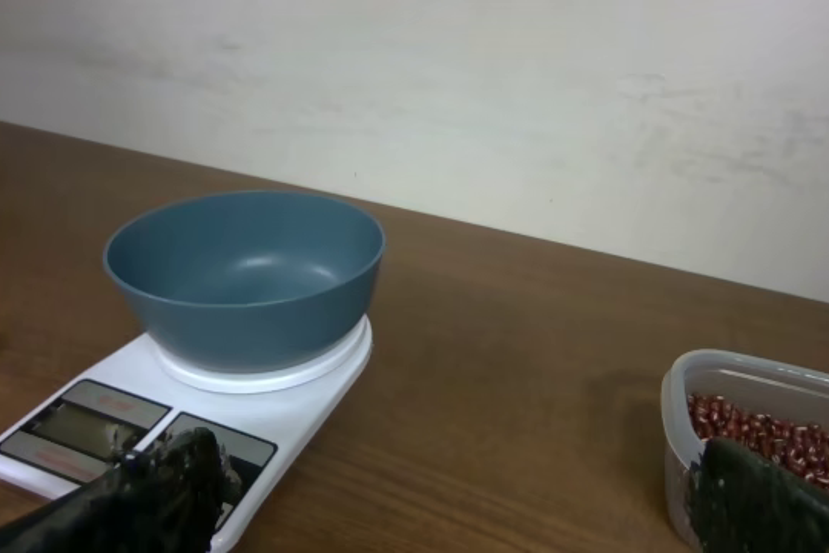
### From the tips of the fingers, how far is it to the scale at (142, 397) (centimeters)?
28.9 centimeters

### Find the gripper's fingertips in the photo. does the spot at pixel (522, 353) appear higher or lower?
higher

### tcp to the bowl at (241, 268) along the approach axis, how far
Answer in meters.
0.287 meters

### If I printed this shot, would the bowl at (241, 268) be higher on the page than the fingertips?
yes

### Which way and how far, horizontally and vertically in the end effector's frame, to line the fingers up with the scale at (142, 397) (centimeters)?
left 19.8 centimeters, down 12.2 centimeters

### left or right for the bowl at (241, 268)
left

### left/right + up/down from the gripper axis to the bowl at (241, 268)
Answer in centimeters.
left 17.8 centimeters, down 8.7 centimeters

